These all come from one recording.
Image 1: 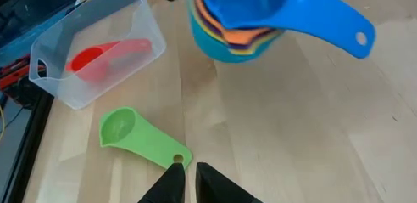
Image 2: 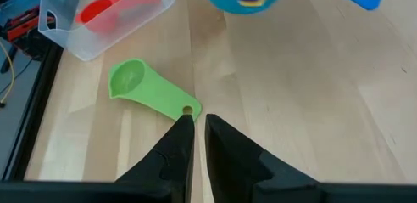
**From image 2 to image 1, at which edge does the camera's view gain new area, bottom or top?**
top

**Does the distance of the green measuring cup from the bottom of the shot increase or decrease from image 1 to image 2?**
increase

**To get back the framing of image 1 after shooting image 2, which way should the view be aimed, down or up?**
up

